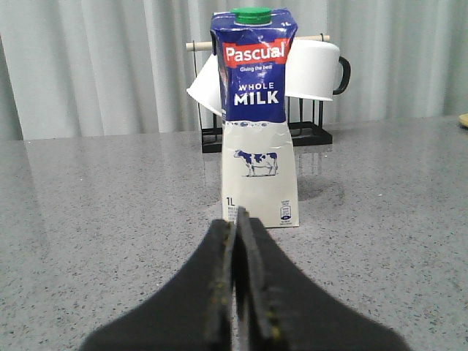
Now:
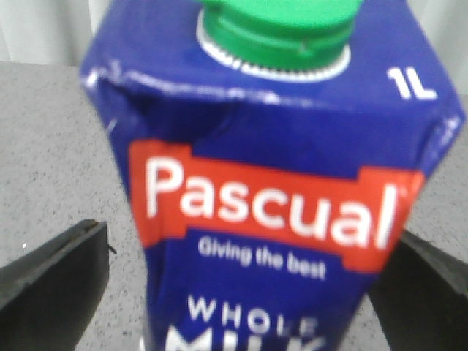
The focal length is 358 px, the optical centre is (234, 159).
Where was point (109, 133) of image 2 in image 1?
[217, 41]
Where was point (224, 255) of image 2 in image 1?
[247, 70]
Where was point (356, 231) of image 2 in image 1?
[276, 53]
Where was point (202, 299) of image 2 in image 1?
[242, 84]
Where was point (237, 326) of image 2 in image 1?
[253, 89]
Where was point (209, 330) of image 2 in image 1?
[245, 92]
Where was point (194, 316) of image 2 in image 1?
[241, 90]
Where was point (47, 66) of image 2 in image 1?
[128, 135]
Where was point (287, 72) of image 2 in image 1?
[255, 24]
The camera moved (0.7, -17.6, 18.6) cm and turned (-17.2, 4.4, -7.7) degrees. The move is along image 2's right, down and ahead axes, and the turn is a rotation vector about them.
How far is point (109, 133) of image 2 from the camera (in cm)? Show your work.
Same point in image 1: (217, 41)
Lens distortion: small
Corrected for the turn = (217, 41) rotated by (17.2, -4.4, 7.7) degrees = (211, -100)
Shift in y = -100 - 133 = -233 px
Pixels from centre = -100 - 159 = -259 px
Depth = (focal length * move down - pixels from centre * move ahead) / shift = (358 * (-17.6) - (-259) * 18.6) / (-233) = (-6300.8 - (-4817.4)) / (-233) = -1483.4 / (-233) = 6.4 cm
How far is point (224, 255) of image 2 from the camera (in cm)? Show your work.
Same point in image 1: (247, 70)
Lens distortion: small
Corrected for the turn = (247, 70) rotated by (17.2, -4.4, 7.7) degrees = (241, -56)
Shift in y = -56 - 255 = -311 px
Pixels from centre = -56 - 159 = -215 px
Depth = (focal length * move down - pixels from centre * move ahead) / shift = (358 * (-17.6) - (-215) * 18.6) / (-311) = (-6300.8 - (-3999)) / (-311) = -2301.8 / (-311) = 7.4 cm
